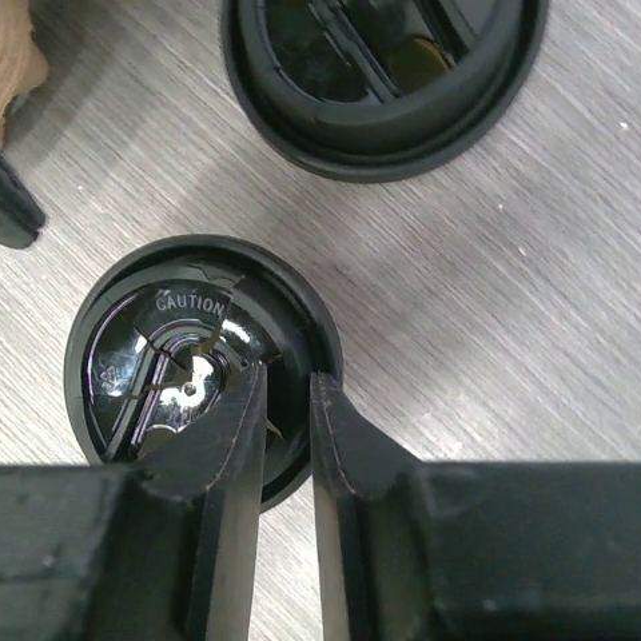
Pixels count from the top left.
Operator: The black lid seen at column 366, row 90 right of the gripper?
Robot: yes
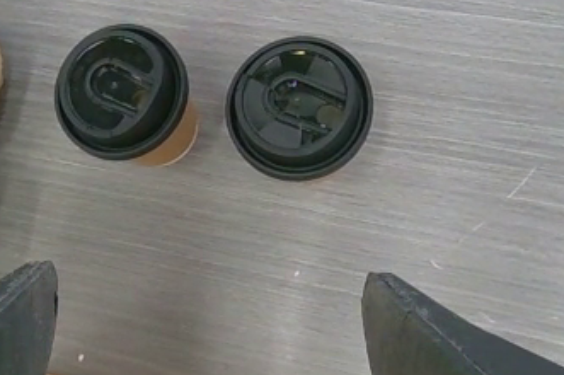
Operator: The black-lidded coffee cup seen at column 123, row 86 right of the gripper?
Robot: no
